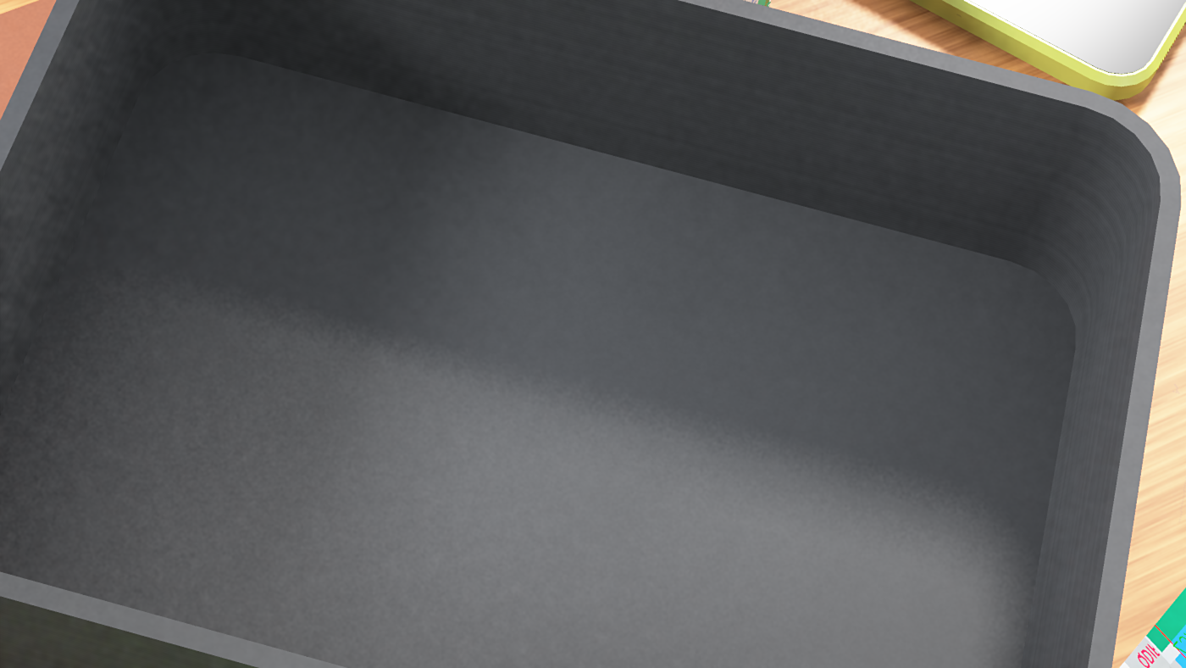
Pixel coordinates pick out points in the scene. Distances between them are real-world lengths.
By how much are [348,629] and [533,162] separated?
0.104 metres

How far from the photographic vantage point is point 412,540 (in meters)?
0.415

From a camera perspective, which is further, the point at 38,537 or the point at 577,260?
the point at 577,260

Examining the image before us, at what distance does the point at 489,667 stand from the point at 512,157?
107 mm

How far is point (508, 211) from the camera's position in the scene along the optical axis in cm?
45.0

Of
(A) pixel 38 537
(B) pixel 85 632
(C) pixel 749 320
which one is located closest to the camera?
(B) pixel 85 632

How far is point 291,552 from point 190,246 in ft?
0.218

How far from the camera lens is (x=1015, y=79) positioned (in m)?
0.410

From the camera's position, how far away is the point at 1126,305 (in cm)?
40.6

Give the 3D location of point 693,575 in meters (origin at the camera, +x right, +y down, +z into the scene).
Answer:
(0.018, 0.043, 0.417)

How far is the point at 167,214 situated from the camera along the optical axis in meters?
0.443

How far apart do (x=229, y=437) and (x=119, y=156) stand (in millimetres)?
65

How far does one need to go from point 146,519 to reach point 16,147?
0.071 meters

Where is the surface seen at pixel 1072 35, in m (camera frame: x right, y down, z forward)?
(0.099, -0.062, 0.478)

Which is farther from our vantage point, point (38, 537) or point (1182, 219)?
point (1182, 219)

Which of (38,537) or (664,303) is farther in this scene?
(664,303)

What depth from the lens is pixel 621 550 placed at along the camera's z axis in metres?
0.418

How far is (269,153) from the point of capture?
0.451m

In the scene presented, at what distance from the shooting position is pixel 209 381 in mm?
426

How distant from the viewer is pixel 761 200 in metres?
0.457

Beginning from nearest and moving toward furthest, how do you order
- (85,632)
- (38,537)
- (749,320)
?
(85,632) < (38,537) < (749,320)

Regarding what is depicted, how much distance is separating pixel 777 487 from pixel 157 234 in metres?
0.127

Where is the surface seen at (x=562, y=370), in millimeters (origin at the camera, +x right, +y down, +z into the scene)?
(-6, 7, 434)
